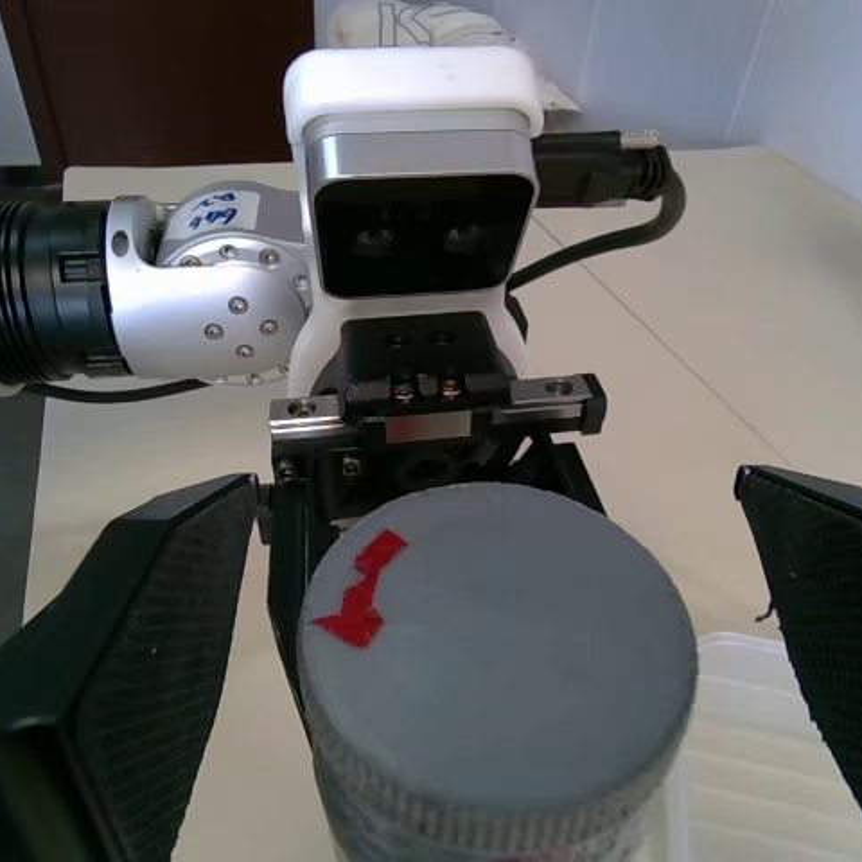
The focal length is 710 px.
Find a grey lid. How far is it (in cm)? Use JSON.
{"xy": [516, 701], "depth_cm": 6.9}
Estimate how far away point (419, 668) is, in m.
0.071
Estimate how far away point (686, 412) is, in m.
0.460
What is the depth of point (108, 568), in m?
0.069
